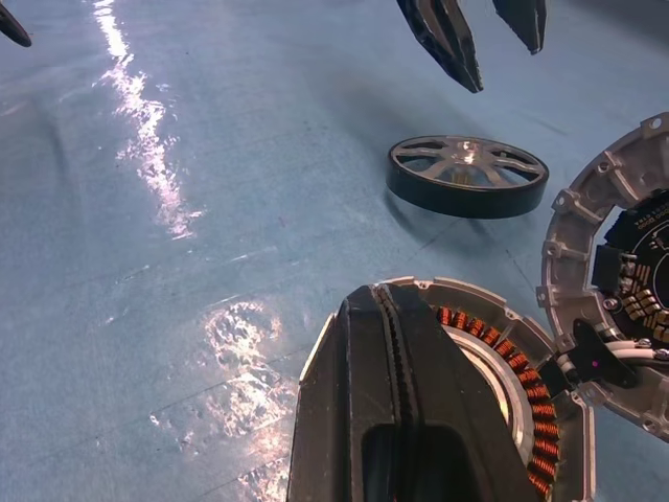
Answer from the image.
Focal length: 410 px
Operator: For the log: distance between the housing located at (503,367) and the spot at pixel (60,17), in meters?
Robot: Looks like 0.460 meters.
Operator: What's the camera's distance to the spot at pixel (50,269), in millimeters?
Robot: Somewhere near 196 millimeters.
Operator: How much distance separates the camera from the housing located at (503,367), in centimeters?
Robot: Its depth is about 14.2 centimeters.
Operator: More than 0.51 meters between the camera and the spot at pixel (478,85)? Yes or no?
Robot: No
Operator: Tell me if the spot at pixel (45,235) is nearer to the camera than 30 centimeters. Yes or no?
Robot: Yes
